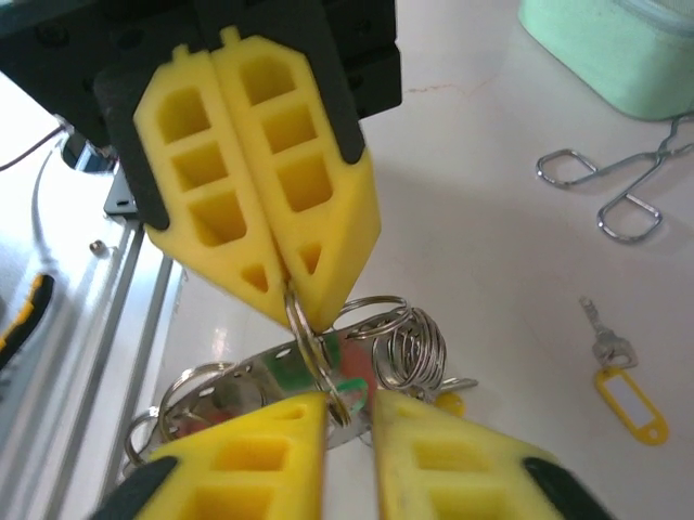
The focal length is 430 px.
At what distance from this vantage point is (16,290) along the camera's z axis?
0.32 metres

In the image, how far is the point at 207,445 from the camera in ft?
0.22

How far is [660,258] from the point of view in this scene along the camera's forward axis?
0.31 metres

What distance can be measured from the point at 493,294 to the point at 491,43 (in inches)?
12.46

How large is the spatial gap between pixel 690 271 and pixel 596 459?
163 mm

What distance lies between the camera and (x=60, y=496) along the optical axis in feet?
0.81

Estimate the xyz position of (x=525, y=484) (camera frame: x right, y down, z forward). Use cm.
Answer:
(2.5, 3.1, 5.7)

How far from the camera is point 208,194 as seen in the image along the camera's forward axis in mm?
89

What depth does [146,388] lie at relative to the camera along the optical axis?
0.918 ft

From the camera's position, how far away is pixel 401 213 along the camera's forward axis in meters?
0.35

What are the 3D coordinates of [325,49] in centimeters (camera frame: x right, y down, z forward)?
(-0.4, -4.6, 9.1)

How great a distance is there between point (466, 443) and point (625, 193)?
35.5 centimetres

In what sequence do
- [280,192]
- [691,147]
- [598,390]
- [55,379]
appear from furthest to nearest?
[691,147], [55,379], [598,390], [280,192]

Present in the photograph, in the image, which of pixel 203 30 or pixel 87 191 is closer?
pixel 203 30

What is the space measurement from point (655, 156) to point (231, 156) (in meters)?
0.41

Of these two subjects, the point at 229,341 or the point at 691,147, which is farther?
the point at 691,147

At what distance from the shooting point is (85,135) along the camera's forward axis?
4.83 inches

